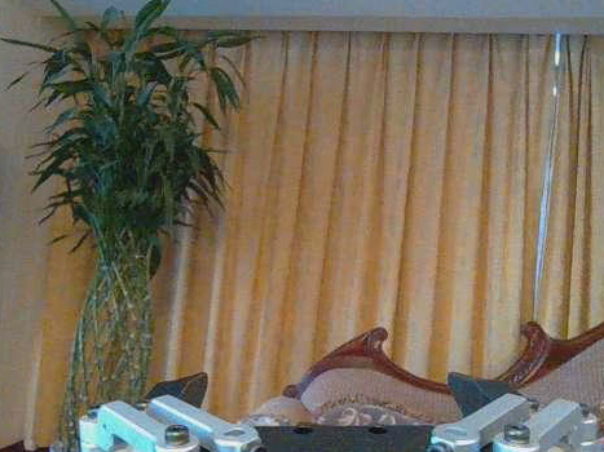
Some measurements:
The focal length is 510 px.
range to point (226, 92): 2.25 m
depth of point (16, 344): 2.53 m
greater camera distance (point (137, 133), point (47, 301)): point (47, 301)
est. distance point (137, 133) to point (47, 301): 1.30 m
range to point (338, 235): 2.55 m
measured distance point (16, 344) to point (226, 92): 1.65 m
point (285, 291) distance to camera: 2.55 m
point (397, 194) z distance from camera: 2.50 m
